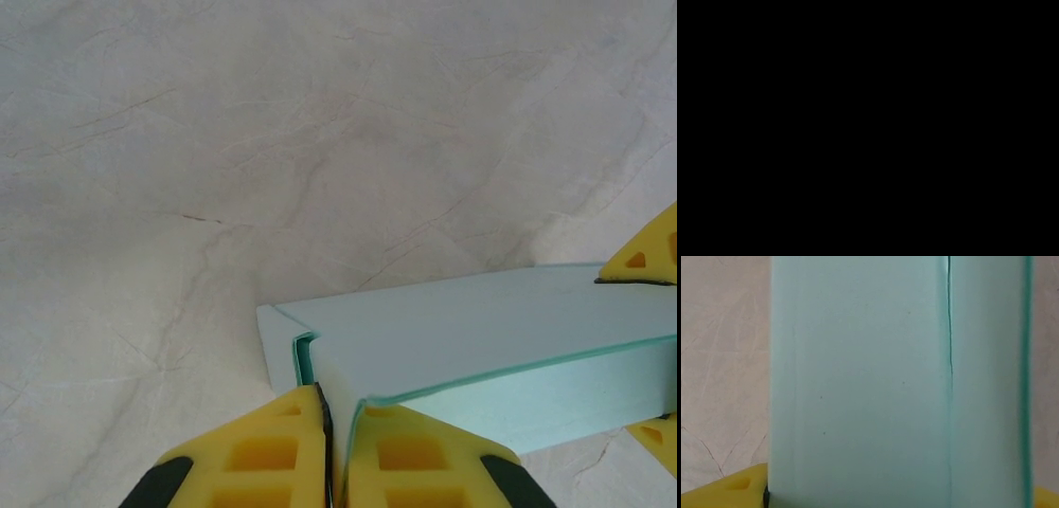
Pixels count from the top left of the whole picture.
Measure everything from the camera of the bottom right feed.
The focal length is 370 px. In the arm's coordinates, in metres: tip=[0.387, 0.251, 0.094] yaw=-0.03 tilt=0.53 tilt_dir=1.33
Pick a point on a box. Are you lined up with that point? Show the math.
Box: at (862, 308)
Where the gripper would land: (863, 485)
Error right in the image ≈ -0.003 m
Error up in the image ≈ 0.041 m
Image right, in the arm's axes = (cos(yaw), sin(yaw)) = (cos(-0.03), sin(-0.03)) = (1.000, -0.030)
Image up, in the arm's axes = (-sin(yaw), cos(yaw)) = (0.030, 1.000)
Move = error right × image right + error up × image up = -0.003 × (1.000, -0.030) + 0.041 × (0.030, 1.000) = (-0.002, 0.041) m
Target = tip + move = (0.387, 0.251) + (-0.002, 0.041) = (0.385, 0.292) m
Distance to move = √((-0.002)² + 0.041²) = 0.041 m
Lined up (within 0.02 m)? 0.041 ≥ 0.02, so no
